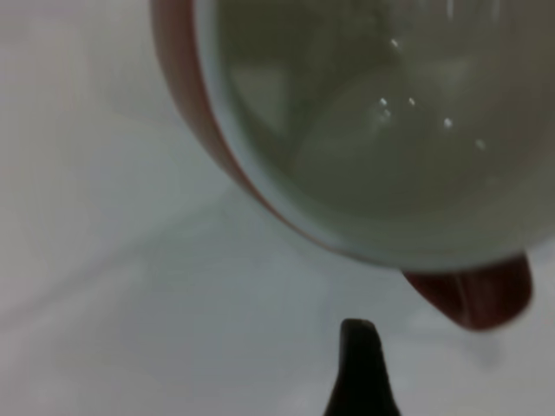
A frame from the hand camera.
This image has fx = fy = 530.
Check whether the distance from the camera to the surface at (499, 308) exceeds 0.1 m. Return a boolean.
true
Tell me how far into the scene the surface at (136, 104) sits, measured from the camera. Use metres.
around 0.158 m
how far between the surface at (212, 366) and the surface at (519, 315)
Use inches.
around 4.9 in
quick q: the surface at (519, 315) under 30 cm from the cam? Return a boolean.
true
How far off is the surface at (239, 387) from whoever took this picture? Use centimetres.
around 20.4 cm
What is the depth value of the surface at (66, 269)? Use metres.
around 0.174 m
